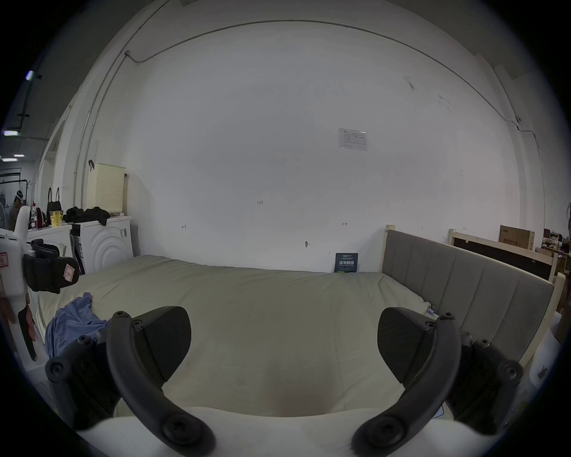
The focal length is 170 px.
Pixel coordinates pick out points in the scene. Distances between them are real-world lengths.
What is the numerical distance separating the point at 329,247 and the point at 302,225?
25.8 cm

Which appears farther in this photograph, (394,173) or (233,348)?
(394,173)

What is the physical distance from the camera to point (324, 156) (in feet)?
3.674

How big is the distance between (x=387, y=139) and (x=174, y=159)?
1.761 m

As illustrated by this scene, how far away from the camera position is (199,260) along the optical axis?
1246mm

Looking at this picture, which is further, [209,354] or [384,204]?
[384,204]

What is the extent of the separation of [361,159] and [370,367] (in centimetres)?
123.4

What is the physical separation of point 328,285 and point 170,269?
3.385 feet

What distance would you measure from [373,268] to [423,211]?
665mm

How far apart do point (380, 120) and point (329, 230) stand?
1005mm

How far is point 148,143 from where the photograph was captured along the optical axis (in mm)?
1161

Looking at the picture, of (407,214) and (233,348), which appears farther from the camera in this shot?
(407,214)

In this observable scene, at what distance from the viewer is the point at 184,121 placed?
44.43 inches

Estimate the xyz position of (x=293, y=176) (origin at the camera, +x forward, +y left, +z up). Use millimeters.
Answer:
(1147, -57, 362)

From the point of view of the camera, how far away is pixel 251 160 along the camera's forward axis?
1.145 meters

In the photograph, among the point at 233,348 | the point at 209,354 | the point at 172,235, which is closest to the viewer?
the point at 209,354

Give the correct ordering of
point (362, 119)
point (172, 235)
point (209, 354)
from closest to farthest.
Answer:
point (209, 354)
point (362, 119)
point (172, 235)

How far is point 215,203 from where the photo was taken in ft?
3.906

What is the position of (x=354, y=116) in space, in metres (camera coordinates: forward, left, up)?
(1.060, -0.534, 0.873)

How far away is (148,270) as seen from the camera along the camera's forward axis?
88.0cm

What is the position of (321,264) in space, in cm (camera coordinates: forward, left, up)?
(121.0, -26.4, -26.5)

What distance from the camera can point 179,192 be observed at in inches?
47.06

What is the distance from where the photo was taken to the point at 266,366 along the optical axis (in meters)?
0.365
